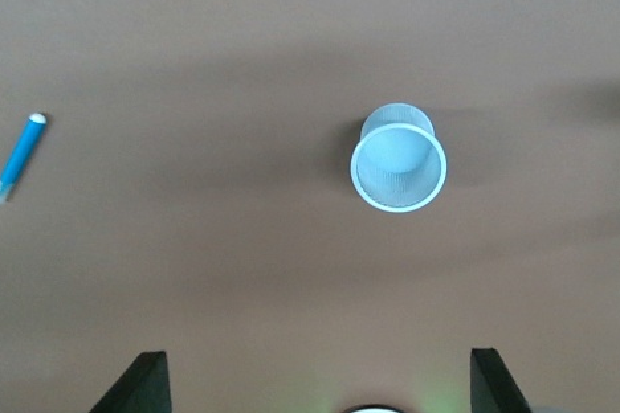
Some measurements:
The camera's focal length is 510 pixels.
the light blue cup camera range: 57.8 cm
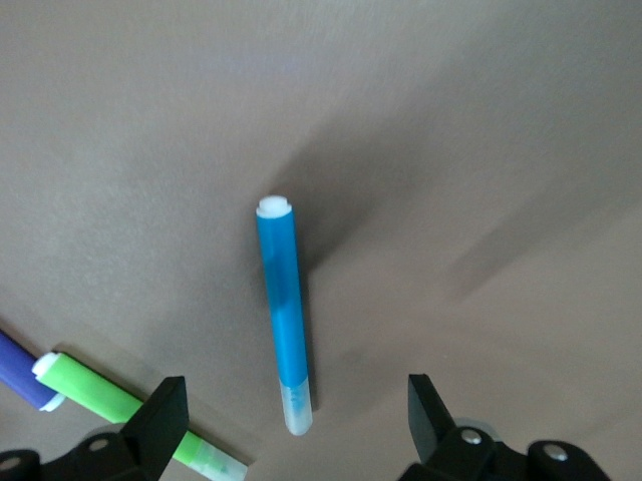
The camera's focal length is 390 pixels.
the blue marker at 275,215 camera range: 16.1 cm
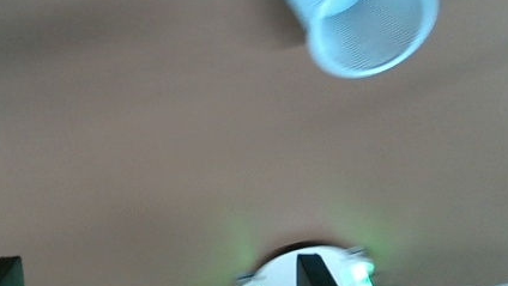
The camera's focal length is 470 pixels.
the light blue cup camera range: 40.8 cm
